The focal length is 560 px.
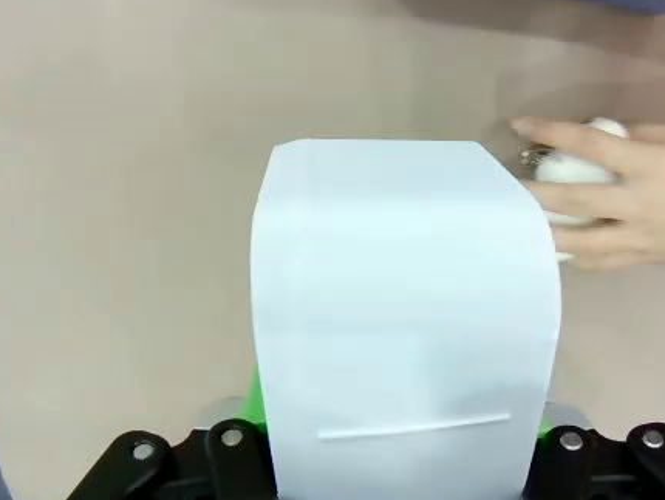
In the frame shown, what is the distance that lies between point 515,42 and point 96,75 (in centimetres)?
26.5

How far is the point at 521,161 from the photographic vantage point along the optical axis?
35.5 cm

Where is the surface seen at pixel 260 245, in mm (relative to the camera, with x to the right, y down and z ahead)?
(-10, -1, 77)

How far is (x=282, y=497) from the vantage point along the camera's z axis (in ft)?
0.30

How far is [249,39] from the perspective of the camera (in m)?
0.31

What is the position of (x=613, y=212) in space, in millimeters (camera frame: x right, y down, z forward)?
(164, -21, 300)

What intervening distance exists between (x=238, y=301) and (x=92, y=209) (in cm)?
10.9

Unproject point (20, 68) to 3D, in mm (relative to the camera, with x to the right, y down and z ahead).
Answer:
(-193, -108, 295)

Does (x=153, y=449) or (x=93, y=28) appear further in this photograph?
(x=93, y=28)

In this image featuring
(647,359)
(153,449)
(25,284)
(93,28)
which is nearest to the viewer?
(153,449)

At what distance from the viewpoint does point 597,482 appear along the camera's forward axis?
0.304 ft

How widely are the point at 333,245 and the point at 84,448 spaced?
0.37 metres

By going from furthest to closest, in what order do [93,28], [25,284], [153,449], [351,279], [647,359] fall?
[647,359] > [25,284] > [93,28] > [153,449] > [351,279]

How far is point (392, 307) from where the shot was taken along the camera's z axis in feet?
0.25

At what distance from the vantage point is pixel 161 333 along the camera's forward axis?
0.35m

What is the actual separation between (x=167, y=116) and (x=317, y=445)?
0.27 meters

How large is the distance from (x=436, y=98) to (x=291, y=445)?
29.0 cm

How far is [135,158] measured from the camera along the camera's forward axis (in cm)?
32.0

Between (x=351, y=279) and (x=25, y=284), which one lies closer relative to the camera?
(x=351, y=279)

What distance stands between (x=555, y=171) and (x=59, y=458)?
39.7cm

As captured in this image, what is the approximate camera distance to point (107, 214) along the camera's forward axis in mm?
326

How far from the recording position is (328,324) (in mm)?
78

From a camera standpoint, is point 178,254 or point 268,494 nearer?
point 268,494
